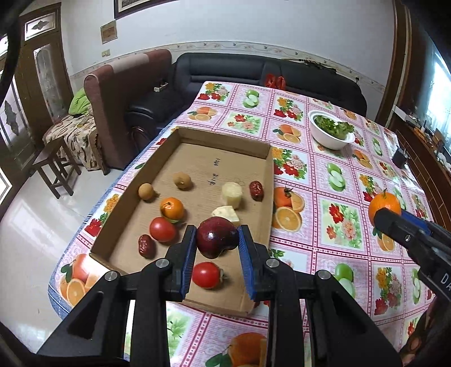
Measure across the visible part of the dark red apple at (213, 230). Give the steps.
Physical size ≈ 2.5 cm
Opposite edges: (207, 218), (224, 251)
Size in pixels = √((224 − 207)² + (251 − 218)²) = 37 px
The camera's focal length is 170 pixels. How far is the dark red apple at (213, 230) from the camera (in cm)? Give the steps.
Distance from the camera = focal length × physical size / size in pixels = 170 × 2.5 / 37 = 11.5 cm
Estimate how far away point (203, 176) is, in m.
0.309
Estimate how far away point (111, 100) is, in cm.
98.5
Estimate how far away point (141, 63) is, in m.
1.093
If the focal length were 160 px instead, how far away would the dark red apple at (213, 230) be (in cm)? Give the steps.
Distance from the camera = focal length × physical size / size in pixels = 160 × 2.5 / 37 = 10.8 cm
